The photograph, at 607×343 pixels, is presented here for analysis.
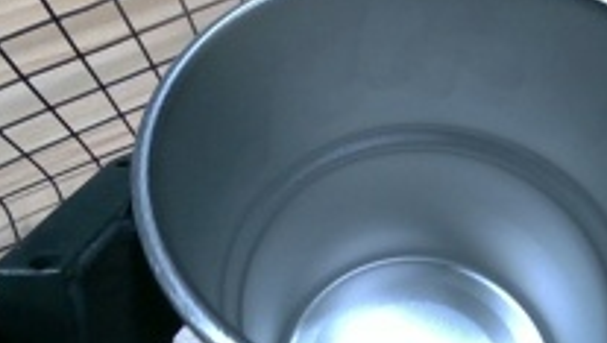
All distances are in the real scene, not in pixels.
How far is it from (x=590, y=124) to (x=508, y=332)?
51 mm

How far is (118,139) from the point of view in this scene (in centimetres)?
19.1

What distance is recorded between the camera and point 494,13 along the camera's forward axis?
0.305 ft

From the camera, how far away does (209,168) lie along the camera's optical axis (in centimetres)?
9.1

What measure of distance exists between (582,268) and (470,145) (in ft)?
0.094

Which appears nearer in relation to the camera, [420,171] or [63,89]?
[420,171]

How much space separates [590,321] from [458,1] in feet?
0.189

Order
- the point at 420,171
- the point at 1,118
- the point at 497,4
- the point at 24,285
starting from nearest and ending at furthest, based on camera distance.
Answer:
the point at 24,285 → the point at 497,4 → the point at 420,171 → the point at 1,118

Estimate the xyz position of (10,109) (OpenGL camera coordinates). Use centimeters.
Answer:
(-8.8, 1.9, -20.1)

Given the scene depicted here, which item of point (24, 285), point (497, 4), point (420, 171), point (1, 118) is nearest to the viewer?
point (24, 285)

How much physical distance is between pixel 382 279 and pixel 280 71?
0.061m

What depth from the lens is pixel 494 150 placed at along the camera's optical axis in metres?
0.110

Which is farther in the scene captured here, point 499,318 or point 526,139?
point 499,318

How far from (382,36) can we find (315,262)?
0.166ft

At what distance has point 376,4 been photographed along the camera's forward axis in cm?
9.4

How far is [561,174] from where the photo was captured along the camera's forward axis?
0.103 m

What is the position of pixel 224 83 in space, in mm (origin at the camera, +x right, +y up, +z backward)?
(-10, 12, -87)

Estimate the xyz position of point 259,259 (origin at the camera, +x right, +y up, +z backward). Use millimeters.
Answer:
(-7, -15, -110)

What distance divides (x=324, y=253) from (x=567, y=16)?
0.065 metres

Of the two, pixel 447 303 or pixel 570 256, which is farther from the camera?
pixel 447 303

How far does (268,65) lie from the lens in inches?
3.62

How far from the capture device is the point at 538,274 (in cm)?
11.9

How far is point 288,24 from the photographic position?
9.0cm
